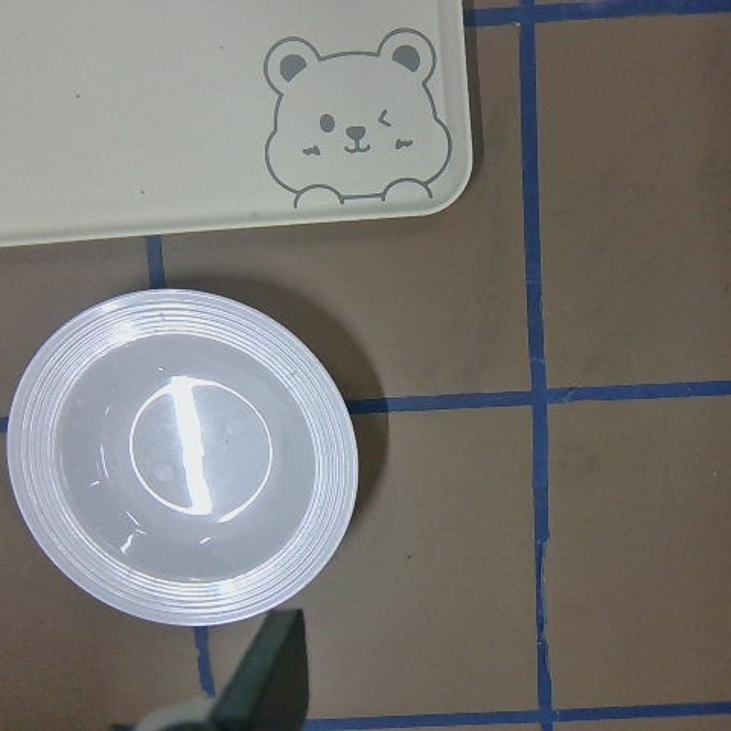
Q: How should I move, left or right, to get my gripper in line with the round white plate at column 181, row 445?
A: Left.
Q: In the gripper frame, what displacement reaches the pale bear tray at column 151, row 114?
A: Left 0.207 m; up 0.187 m; forward 0.294 m.
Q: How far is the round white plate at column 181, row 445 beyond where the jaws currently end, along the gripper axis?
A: Around 0.313 m.
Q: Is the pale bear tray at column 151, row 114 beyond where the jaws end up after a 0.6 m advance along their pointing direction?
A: No.
